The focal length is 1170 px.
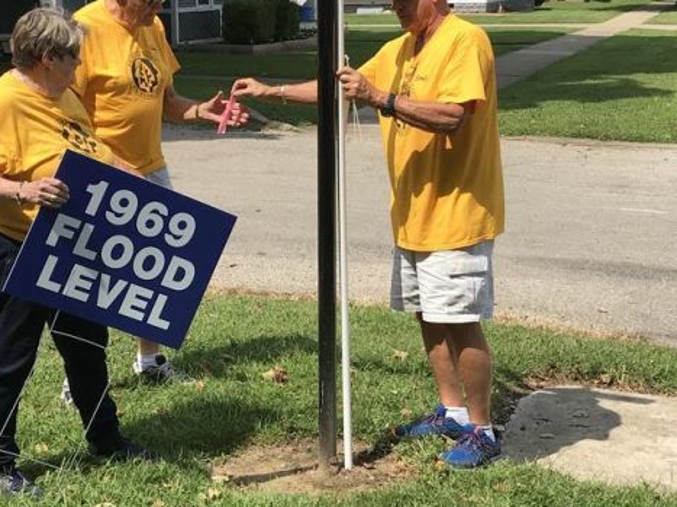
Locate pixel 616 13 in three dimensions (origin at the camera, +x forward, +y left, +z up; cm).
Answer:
(4576, -1083, 936)

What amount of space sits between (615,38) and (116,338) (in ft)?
87.4

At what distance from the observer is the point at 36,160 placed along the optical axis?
3.85 m

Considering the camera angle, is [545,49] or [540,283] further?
[545,49]

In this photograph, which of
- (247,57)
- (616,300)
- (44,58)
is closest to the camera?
(44,58)

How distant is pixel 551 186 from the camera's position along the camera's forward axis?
435 inches

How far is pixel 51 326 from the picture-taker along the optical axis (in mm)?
4164

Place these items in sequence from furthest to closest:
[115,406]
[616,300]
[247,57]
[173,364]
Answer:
[247,57], [616,300], [173,364], [115,406]

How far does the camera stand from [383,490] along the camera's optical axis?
14.1 ft

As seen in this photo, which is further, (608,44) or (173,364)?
(608,44)

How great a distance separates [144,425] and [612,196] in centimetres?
671

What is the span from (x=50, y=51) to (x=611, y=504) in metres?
2.46

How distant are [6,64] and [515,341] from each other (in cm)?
1906

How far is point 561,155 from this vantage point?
12.9m

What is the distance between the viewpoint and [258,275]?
7.71m

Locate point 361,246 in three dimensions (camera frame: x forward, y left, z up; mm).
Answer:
(8555, -168, 49)

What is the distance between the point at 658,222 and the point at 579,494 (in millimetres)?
5669

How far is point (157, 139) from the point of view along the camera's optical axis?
5130mm

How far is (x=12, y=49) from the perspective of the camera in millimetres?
3945

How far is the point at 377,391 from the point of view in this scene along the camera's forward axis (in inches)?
207

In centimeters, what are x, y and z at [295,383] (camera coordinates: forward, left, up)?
(538, 20, -59)

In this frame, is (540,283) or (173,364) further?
(540,283)

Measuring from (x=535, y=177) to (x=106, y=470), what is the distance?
25.7 feet
